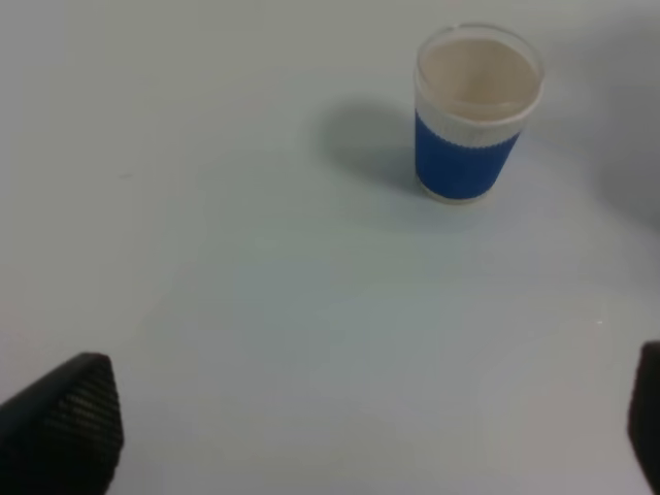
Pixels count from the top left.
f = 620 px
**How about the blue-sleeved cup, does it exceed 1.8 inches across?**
Yes

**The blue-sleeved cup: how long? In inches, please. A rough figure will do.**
About 4 inches

